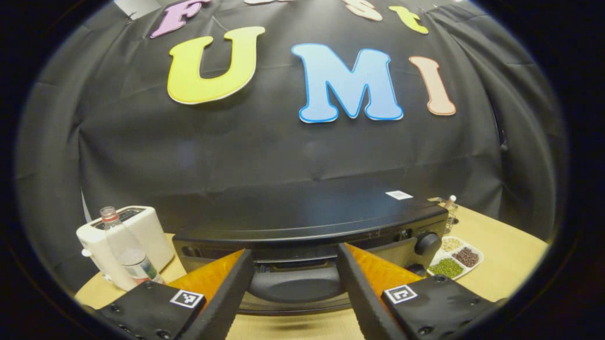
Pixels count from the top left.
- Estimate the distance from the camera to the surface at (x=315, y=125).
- It's 50.8 cm away.
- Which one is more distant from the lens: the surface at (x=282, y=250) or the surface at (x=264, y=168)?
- I'd go with the surface at (x=264, y=168).
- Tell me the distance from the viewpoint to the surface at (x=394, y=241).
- Roughly 18.6 cm.
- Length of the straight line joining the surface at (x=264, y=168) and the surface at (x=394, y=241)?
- It comes to 39.7 cm.
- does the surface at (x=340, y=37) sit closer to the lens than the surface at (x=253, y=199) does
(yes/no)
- No
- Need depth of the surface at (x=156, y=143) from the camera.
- Roughly 43.9 cm.
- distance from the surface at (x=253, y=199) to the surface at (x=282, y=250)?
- Just about 15.1 cm.
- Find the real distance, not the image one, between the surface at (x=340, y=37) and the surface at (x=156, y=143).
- Estimated: 75.1 cm.
